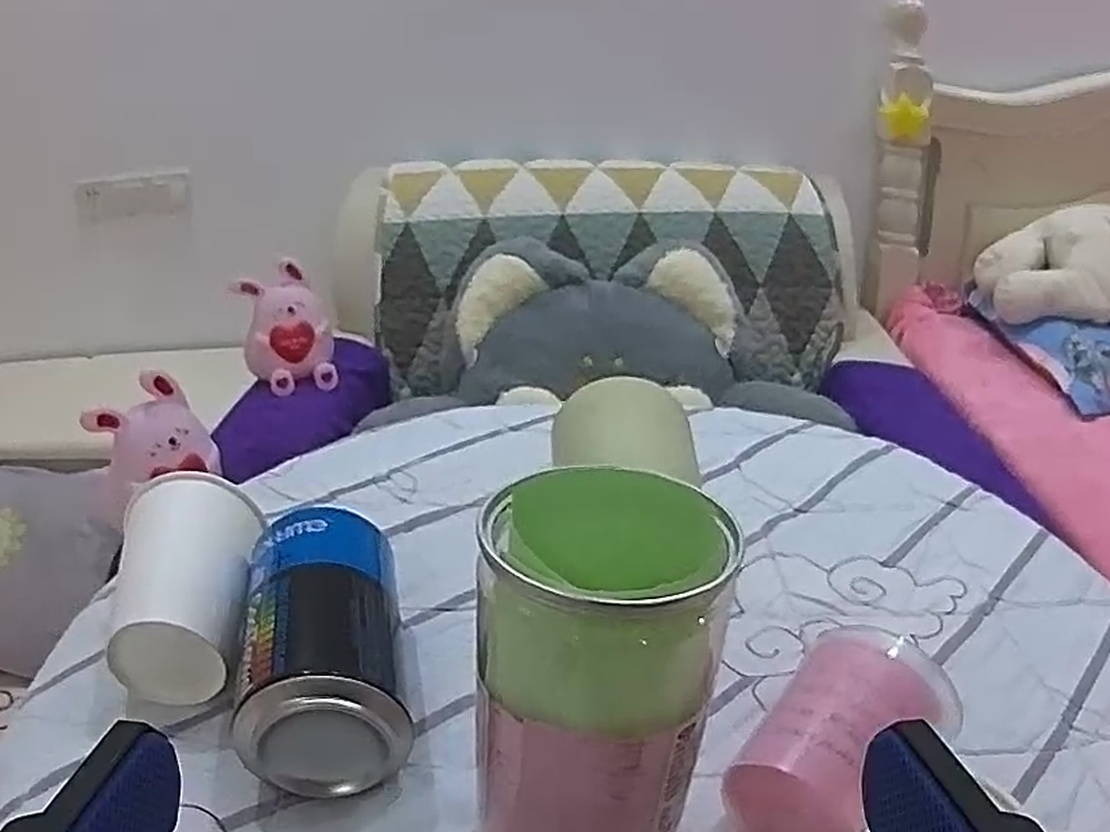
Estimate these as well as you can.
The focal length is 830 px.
In which direction, left or right, would the white paper cup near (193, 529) travel across the frame if it were taken away from the middle?
Answer:
Left.
Should a rope on the white paper cup be pulled leftwards to centre it in the frame?
Answer:
No.
